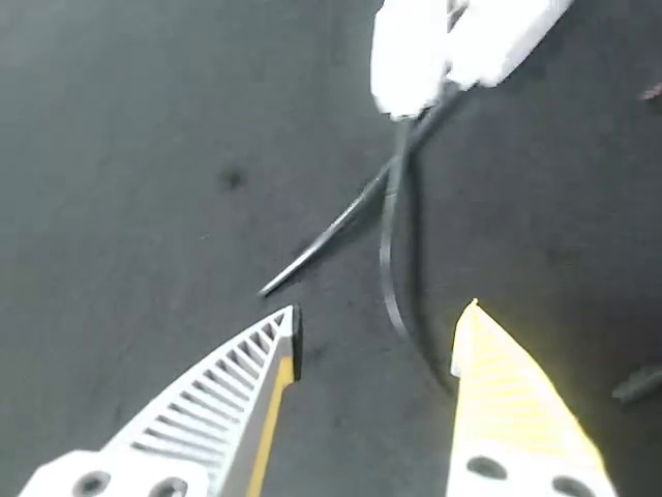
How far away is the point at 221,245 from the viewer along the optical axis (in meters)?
0.224

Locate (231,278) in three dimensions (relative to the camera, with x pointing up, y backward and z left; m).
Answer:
(-0.017, -0.218, 0.041)

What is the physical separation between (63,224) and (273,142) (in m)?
0.132

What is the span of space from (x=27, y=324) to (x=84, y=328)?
0.040 m

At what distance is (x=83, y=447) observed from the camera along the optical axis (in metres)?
0.221

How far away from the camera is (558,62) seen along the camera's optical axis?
0.190 meters

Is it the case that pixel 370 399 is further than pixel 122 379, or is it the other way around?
pixel 122 379

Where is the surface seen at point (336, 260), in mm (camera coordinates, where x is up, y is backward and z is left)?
(-8, -201, -7)

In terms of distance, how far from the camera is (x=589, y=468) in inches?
2.88

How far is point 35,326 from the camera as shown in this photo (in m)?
0.252

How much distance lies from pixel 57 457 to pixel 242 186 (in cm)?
15.6

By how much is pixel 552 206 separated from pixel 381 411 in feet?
0.329

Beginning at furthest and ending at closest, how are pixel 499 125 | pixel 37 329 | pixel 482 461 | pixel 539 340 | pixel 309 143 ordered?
pixel 37 329 > pixel 309 143 > pixel 499 125 > pixel 539 340 > pixel 482 461

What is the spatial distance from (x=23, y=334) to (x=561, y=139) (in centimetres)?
27.6

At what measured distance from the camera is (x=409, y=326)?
18.3 cm

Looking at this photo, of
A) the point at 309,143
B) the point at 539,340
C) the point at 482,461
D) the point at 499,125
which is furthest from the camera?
the point at 309,143

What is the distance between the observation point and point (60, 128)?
0.289 meters

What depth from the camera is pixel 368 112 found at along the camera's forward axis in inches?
8.49

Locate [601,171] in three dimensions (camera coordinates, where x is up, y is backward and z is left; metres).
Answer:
(0.026, -0.174, -0.104)

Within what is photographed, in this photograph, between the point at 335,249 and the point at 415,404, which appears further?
the point at 335,249

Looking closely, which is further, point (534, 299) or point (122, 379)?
point (122, 379)

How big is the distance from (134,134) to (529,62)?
20.3 cm

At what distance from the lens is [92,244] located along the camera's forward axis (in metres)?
0.254
